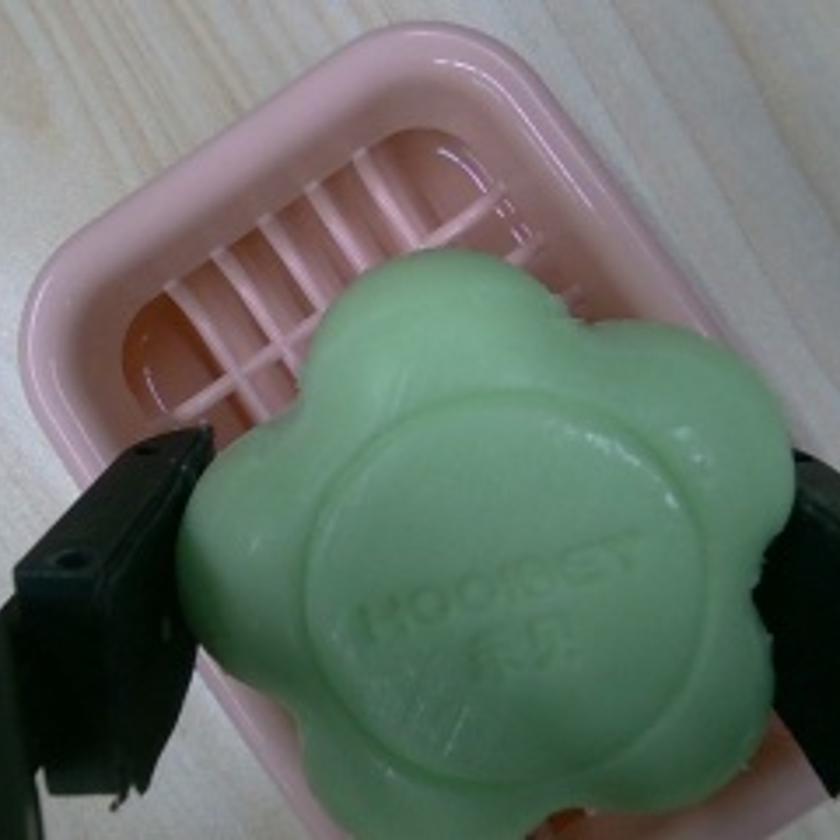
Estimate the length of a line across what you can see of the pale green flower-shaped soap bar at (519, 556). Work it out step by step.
Physical span ≈ 5.0 cm
Edges: (186, 521), (753, 581)
Apparent span = √((753 - 186)² + (581 - 521)²) = 570 px
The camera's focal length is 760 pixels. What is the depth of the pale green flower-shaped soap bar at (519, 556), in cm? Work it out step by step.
Distance = focal length · physical span / apparent span = 760 · 5.0 / 570 = 6.7 cm
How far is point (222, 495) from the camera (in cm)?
6.8
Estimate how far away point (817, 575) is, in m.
0.07
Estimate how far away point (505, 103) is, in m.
0.10
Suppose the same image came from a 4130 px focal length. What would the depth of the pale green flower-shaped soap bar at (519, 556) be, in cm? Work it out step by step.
Distance = focal length · physical span / apparent span = 4130 · 5.0 / 570 = 36.2 cm
